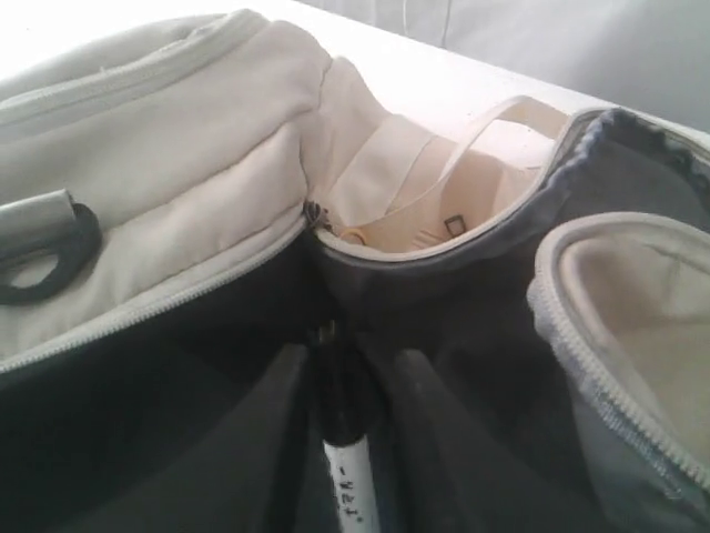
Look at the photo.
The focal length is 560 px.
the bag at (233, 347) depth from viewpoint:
26.1 cm.
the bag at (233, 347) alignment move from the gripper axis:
Left by 5.4 cm, down by 6.5 cm.
